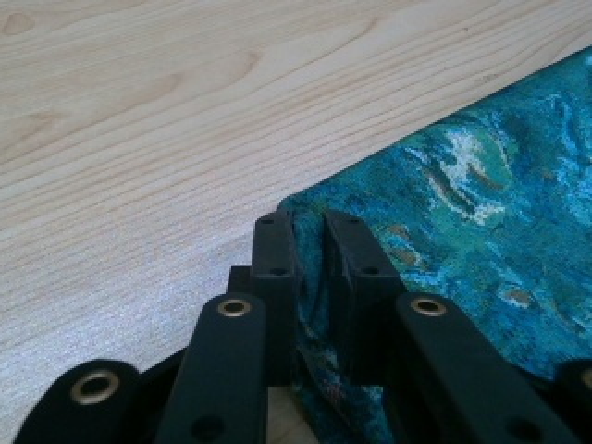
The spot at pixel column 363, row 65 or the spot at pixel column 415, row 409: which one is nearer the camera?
spot at pixel column 415, row 409
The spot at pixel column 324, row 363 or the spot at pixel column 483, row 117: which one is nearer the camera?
spot at pixel column 324, row 363
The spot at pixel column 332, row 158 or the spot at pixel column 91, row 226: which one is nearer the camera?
spot at pixel column 91, row 226
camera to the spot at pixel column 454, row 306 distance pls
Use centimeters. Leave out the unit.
7.2
